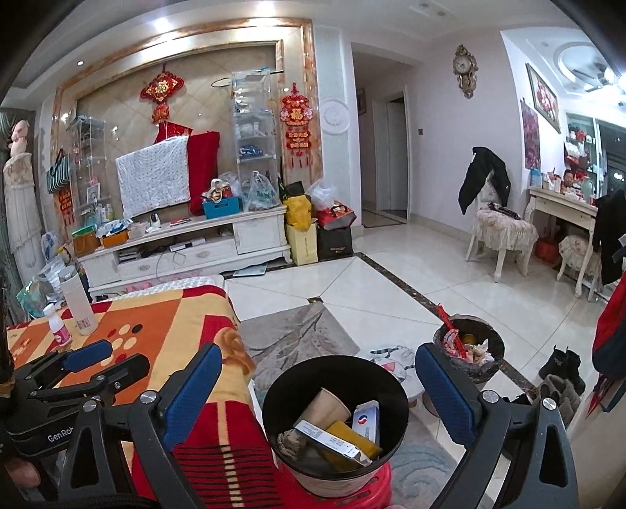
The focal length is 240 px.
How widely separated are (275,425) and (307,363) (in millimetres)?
113

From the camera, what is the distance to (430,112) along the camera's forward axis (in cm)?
225.7

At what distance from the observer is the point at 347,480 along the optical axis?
0.696 ft

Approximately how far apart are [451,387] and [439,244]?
2603mm

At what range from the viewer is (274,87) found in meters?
1.644

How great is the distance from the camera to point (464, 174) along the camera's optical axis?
2141 mm

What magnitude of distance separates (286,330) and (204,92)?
219.2 centimetres

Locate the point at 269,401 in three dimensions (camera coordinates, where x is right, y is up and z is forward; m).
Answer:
(-0.064, -0.175, 0.307)

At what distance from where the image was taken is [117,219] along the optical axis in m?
1.713

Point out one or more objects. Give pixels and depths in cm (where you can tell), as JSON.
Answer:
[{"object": "tall white bottle", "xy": [78, 305]}, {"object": "larger dark-lined waste bin", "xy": [470, 352], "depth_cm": 63.2}, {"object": "small black bin", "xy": [335, 425], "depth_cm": 34.0}, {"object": "tiled floor", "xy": [372, 290], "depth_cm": 154.9}, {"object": "white-and-blue carton", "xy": [366, 421], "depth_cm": 33.9}, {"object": "yellow-brown packet", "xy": [354, 439]}]

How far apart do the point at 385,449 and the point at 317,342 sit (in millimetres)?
855

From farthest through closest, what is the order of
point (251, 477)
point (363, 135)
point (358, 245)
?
point (363, 135) → point (358, 245) → point (251, 477)

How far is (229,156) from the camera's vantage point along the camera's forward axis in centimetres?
188.5

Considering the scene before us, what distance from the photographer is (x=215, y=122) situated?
1.726m

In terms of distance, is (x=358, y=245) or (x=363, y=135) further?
(x=363, y=135)

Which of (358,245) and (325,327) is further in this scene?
(358,245)

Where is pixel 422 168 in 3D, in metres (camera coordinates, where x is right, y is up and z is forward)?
(1.449, 1.478, 2.780)

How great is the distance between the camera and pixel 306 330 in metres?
1.218
